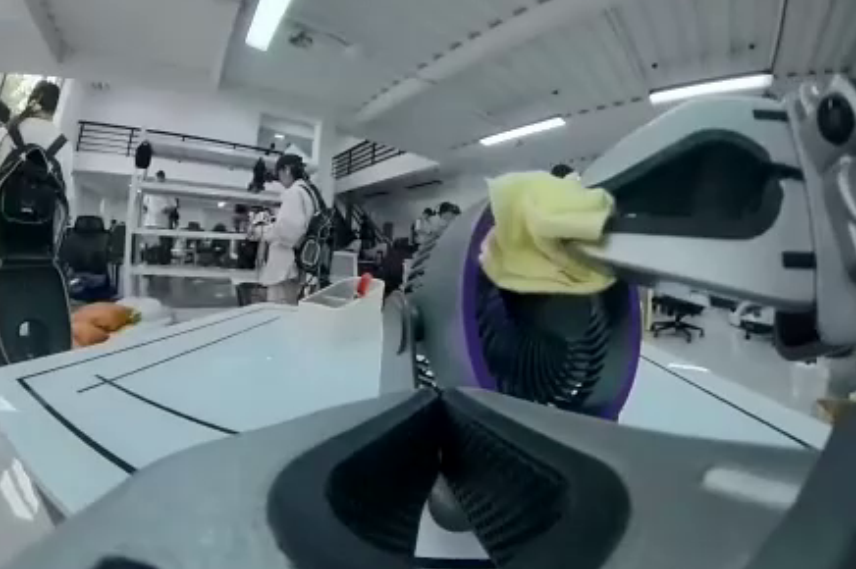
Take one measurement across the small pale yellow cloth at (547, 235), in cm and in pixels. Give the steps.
Physical span ≈ 5.6 cm
Endpoints: (547, 173), (547, 291)
Span in pixels = 291 − 173 = 118 px
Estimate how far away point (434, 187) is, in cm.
592.9
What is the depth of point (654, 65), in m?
2.459
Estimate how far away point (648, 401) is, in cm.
24.5
